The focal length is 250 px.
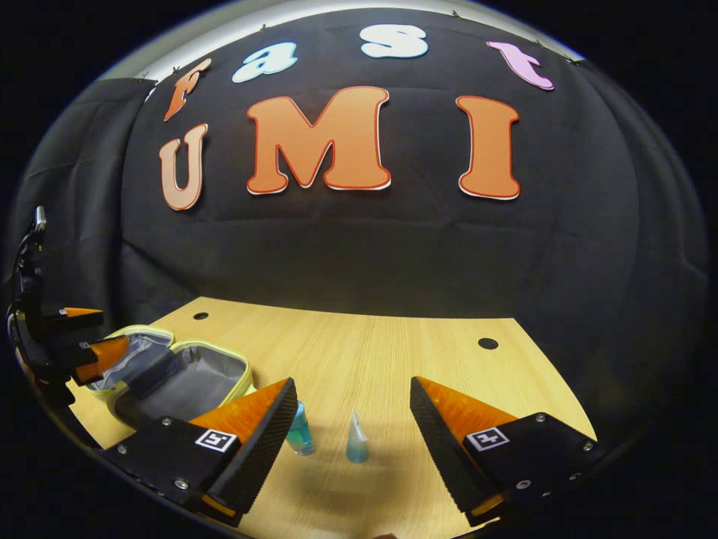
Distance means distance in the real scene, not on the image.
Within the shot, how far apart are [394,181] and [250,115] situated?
1.348 feet

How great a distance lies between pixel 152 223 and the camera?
600 mm

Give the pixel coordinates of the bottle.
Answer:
(301,434)

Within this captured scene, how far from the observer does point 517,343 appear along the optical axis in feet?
1.477

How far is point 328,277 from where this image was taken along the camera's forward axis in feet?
1.926

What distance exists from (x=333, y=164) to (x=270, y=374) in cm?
49.8

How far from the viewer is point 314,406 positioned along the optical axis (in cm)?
32.5

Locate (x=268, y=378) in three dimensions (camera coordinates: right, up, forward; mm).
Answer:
(-169, -233, 383)

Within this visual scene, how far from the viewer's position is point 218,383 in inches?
13.13

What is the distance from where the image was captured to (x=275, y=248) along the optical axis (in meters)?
0.573

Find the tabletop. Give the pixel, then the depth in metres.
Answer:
(393, 352), 0.470 metres

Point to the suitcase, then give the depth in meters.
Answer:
(191,385), 0.307 meters

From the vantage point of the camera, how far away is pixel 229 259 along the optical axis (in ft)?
2.003

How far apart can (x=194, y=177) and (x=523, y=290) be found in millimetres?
964

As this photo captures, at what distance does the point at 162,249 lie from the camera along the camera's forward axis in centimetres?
64.1

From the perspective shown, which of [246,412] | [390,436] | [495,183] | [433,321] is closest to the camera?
[246,412]

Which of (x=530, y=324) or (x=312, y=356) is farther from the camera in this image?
(x=530, y=324)

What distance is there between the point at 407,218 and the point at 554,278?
43.6 centimetres

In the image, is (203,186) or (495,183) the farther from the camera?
(203,186)

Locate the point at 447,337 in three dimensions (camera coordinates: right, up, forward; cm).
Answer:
(20.9, -17.8, 51.1)
